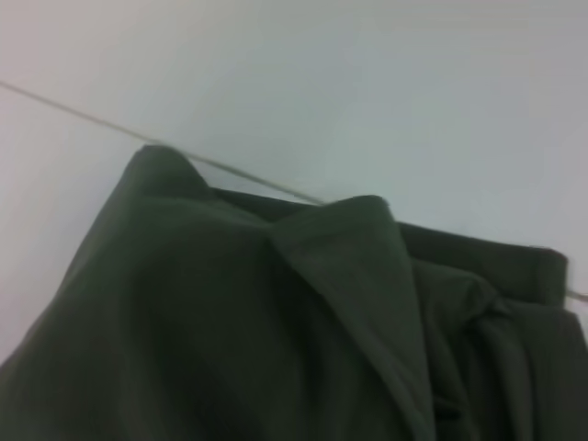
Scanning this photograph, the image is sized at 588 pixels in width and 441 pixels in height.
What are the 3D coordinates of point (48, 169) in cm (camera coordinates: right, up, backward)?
(-17.3, 3.6, -38.6)

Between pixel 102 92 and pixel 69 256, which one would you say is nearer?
pixel 69 256

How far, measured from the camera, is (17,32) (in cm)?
49.1

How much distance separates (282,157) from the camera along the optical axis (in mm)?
380

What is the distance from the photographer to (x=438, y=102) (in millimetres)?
406

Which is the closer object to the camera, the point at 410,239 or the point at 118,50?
the point at 410,239

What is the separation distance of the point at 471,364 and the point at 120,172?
25.3 cm

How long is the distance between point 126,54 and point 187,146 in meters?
0.126

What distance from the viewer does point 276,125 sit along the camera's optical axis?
399mm

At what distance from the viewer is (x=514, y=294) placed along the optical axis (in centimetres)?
30.4

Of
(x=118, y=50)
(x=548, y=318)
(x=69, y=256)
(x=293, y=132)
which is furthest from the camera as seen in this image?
(x=118, y=50)

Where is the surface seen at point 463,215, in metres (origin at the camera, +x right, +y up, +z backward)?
(0.100, 0.004, -0.341)

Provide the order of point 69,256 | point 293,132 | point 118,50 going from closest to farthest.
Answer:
point 69,256
point 293,132
point 118,50

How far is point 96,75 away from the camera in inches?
17.53

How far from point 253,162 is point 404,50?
0.540ft

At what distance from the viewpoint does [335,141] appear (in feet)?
1.269

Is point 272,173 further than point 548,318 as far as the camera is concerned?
Yes

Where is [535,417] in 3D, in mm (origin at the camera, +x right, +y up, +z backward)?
(111, -92, -264)

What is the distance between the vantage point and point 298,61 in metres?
0.444

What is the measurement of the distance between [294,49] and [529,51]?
184 millimetres

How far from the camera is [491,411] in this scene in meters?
0.269

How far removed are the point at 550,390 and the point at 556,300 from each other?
0.171ft

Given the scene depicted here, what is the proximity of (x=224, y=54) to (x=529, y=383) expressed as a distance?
32.9 cm
